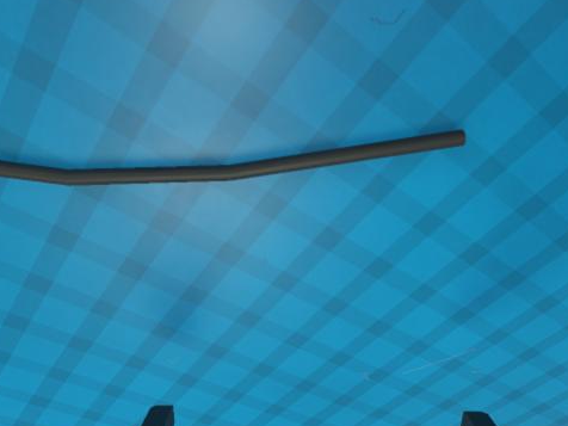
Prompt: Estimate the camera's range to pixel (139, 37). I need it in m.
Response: 0.077 meters.

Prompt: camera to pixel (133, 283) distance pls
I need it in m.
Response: 0.114 meters.

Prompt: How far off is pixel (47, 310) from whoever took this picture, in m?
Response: 0.118 meters.

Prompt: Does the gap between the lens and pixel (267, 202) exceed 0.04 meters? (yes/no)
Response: Yes.

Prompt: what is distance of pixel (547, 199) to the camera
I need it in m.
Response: 0.107 meters.

